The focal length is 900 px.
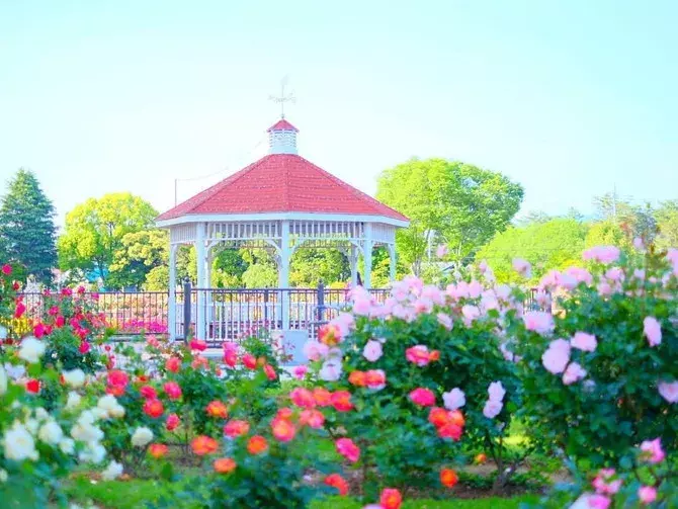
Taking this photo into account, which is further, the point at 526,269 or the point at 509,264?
the point at 509,264

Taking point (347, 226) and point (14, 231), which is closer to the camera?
point (347, 226)

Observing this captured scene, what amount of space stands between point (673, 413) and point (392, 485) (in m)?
1.64

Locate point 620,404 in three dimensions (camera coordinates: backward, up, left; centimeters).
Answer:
(-483, -81, -152)

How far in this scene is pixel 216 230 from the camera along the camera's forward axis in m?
17.8

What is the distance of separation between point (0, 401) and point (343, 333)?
253 centimetres

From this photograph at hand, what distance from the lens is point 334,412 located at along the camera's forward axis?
4.86 metres

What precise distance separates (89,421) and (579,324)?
2556 mm

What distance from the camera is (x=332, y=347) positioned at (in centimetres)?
543

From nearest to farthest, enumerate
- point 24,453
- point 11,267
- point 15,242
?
point 24,453 < point 11,267 < point 15,242

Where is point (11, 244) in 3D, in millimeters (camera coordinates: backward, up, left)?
(-44562, 503, 16286)

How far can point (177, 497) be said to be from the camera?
3.77 meters

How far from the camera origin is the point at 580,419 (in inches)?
191

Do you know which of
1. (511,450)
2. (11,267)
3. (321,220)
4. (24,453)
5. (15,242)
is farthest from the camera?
(15,242)

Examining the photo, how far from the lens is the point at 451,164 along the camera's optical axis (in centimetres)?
5734

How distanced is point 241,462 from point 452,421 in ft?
3.40

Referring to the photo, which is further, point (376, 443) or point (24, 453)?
point (376, 443)

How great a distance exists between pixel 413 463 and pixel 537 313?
1.05 metres

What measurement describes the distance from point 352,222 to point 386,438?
42.2 feet

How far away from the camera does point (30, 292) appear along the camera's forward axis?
18.1m

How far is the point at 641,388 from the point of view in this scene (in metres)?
4.63

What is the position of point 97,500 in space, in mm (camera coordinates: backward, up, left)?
(-6000, -1647, 1617)

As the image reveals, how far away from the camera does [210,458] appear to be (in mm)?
3902
